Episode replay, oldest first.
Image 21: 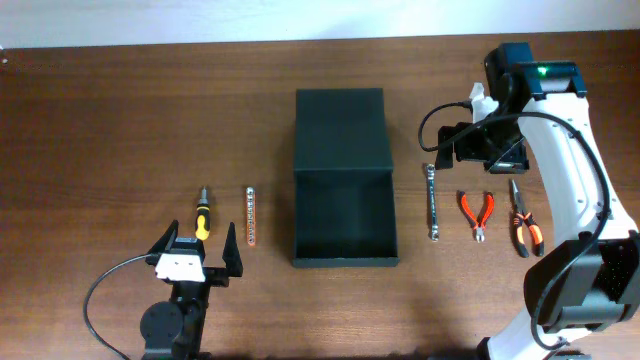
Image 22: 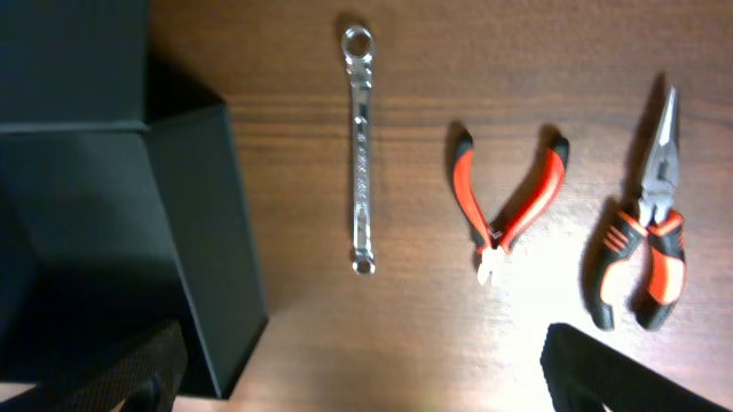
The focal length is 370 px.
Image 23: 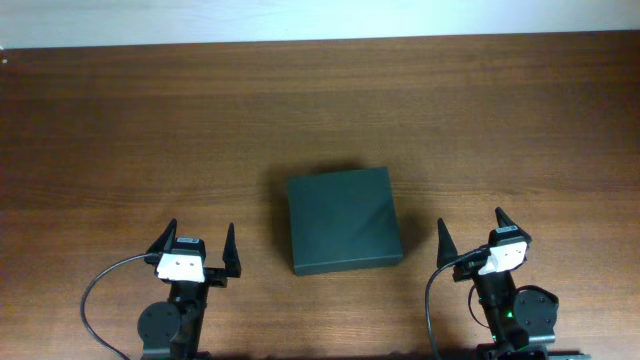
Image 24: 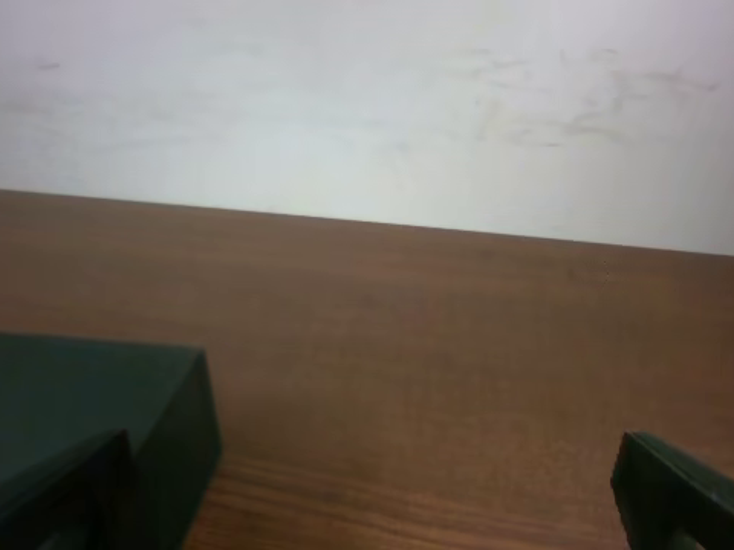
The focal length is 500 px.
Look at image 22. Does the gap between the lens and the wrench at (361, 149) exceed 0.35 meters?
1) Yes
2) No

2

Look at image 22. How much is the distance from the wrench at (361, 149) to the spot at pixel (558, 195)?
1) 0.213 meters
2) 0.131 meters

2

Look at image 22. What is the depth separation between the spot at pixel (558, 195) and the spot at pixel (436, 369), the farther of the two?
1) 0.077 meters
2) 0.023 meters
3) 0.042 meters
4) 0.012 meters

1

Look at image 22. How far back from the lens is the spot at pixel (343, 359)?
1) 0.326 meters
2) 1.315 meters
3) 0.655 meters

1

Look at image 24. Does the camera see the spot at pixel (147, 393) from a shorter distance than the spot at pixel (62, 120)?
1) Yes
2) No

1

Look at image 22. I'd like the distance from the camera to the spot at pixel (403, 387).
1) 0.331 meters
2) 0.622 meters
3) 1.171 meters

1

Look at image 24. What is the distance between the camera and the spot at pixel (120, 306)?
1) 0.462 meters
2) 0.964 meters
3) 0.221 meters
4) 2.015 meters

1

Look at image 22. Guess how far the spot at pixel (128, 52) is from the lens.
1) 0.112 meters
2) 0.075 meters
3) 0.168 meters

3

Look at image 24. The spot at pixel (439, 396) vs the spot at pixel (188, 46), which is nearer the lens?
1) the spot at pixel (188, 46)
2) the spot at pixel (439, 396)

2

